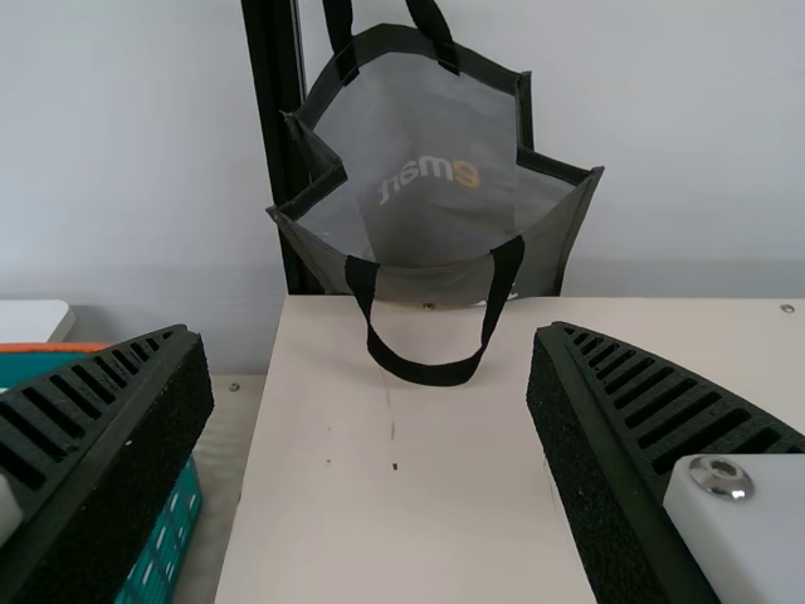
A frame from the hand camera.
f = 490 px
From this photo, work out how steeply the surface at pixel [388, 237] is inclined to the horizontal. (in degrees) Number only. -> 89
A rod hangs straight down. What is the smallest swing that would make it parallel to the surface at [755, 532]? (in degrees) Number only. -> 75
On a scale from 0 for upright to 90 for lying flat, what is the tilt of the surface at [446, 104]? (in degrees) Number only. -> 33
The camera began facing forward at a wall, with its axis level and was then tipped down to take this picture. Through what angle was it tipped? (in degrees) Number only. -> 43
